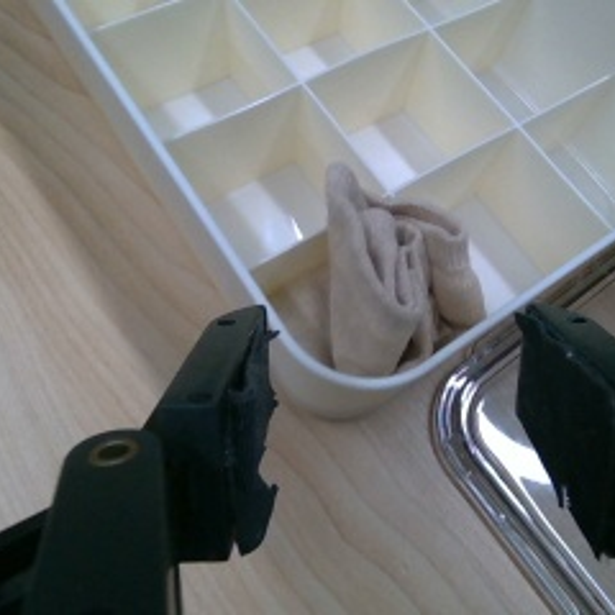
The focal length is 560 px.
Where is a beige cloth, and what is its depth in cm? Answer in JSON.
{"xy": [406, 298], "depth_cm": 16.9}
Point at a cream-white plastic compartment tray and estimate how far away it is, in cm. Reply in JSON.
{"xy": [513, 131], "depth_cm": 21.8}
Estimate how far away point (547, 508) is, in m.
0.209
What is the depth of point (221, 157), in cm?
21.8
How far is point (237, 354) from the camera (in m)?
0.084
